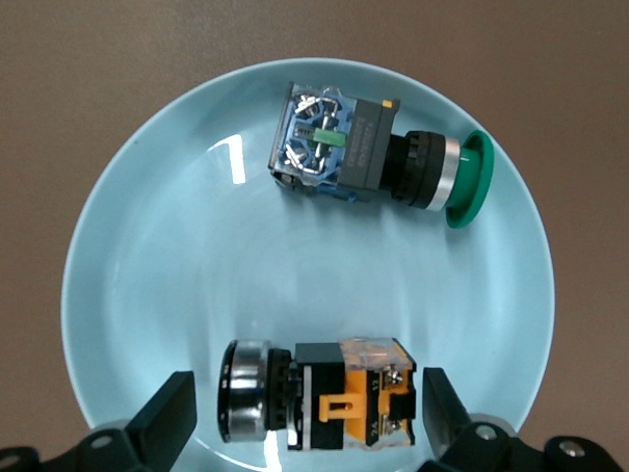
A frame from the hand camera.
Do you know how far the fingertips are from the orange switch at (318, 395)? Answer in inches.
1.3 in
